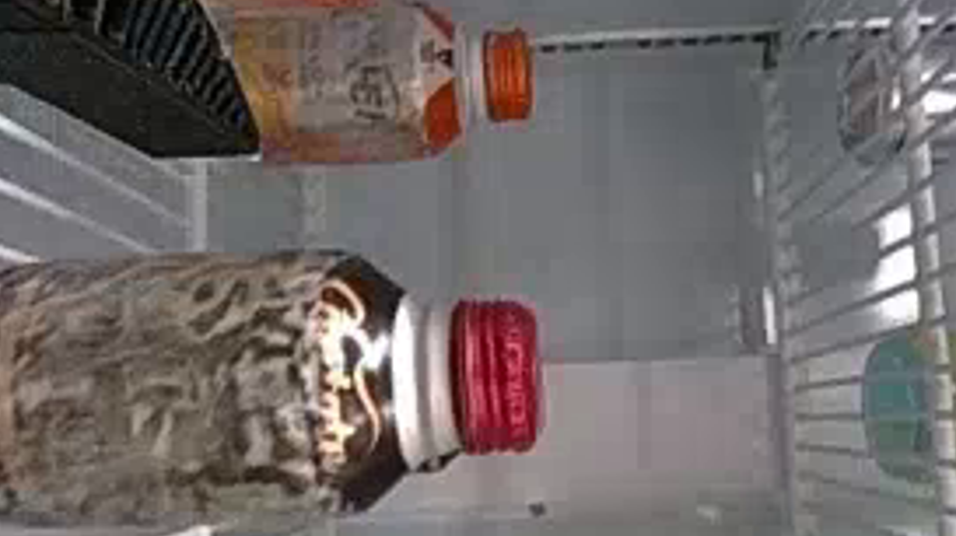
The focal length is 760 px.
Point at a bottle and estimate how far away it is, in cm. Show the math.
Position in the image: (169, 387)
Endpoints: (231, 258), (238, 521)
Span in the image = √((238 - 231)² + (521 - 258)²) = 263 px
Real span ≈ 6.0 cm
Distance = focal length · real span / span in the image = 760 · 6.0 / 263 = 17.3 cm
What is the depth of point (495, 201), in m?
0.48
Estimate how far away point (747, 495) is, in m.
0.46
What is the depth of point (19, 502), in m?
0.17
